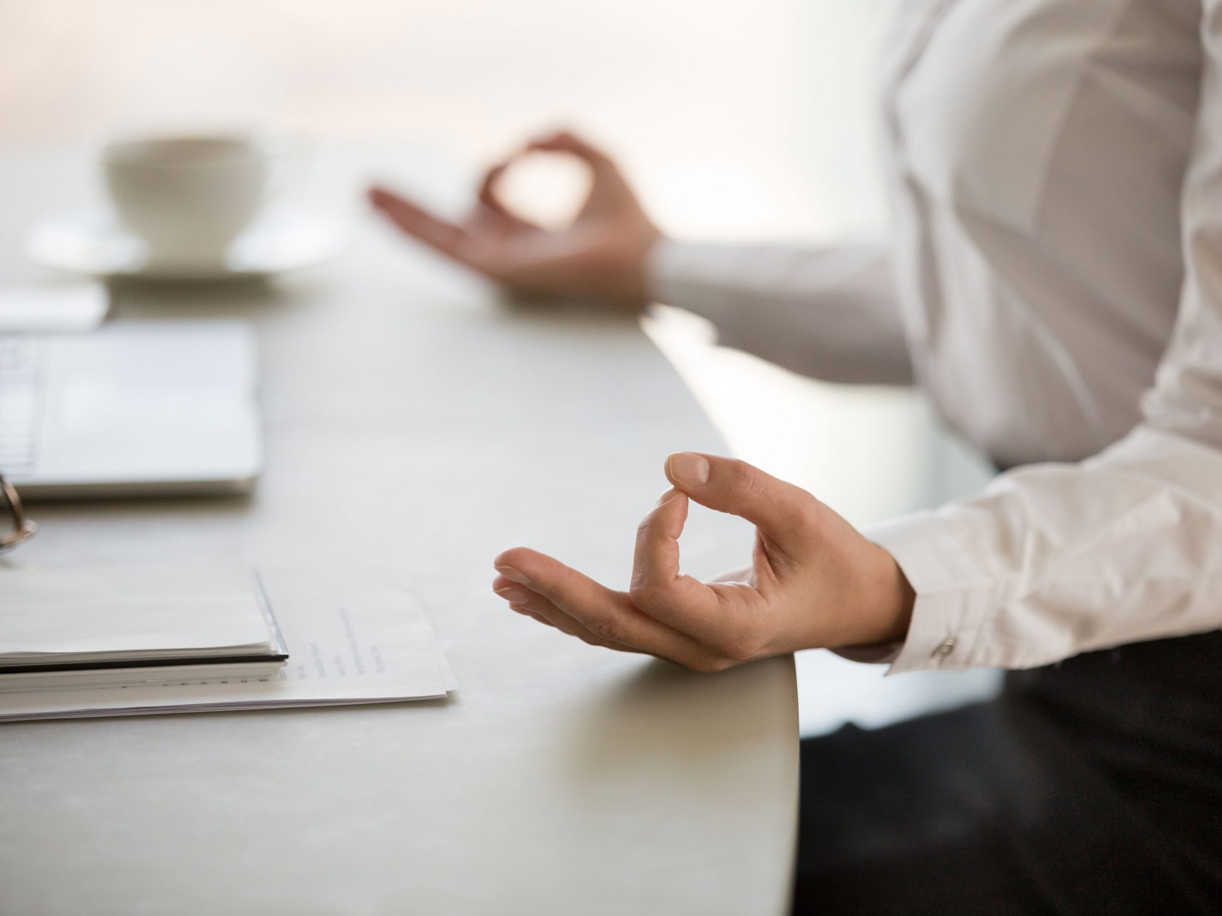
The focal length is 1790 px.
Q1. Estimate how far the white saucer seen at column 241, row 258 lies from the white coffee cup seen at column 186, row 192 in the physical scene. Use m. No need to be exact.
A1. About 0.05 metres

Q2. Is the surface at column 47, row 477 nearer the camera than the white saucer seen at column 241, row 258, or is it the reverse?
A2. The surface at column 47, row 477

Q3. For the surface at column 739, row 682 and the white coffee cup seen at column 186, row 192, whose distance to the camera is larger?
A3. The white coffee cup seen at column 186, row 192

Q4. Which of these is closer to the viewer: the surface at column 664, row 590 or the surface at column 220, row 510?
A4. The surface at column 664, row 590

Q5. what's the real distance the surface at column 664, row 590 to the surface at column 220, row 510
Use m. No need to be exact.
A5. About 0.20 metres

